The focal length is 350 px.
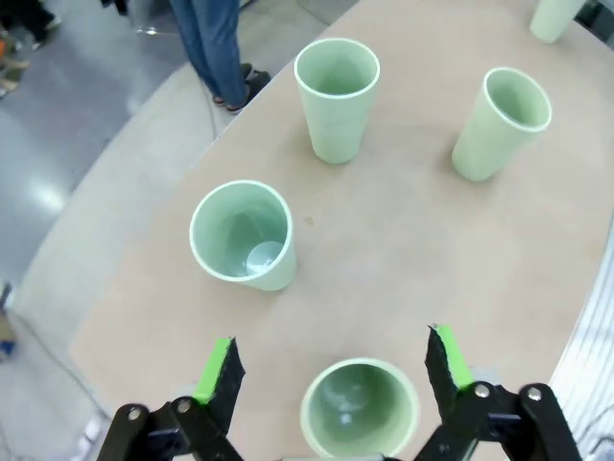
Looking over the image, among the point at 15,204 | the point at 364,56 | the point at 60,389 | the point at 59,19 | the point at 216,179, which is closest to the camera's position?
the point at 364,56

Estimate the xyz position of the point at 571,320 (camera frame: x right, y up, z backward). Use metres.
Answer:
(0.379, -0.119, -0.389)

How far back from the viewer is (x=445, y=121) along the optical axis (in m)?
0.484

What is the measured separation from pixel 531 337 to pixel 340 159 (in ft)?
1.181

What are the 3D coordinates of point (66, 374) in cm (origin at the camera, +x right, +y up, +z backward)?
(-116.7, -66.0, -130.0)

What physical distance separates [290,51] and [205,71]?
0.567 metres

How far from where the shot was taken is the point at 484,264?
1.385 feet

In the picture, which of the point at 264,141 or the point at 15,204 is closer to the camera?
the point at 264,141

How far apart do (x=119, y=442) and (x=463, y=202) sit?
18.57 inches

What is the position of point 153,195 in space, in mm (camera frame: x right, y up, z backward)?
(-722, 196, -1514)

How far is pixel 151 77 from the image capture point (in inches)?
68.37

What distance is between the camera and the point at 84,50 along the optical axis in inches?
74.23

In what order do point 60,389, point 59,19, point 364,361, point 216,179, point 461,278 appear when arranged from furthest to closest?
point 59,19
point 60,389
point 216,179
point 461,278
point 364,361

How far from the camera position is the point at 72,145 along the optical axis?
1.648 m

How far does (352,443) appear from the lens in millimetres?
277

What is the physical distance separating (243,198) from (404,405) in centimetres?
23.2

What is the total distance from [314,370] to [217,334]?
0.130m

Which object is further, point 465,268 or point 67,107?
point 67,107

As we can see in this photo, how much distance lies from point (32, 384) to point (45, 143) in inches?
56.13

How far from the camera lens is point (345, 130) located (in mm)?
381

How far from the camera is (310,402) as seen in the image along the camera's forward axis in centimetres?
25.3

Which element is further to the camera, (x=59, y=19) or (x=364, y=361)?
(x=59, y=19)

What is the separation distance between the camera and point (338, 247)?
0.442 meters
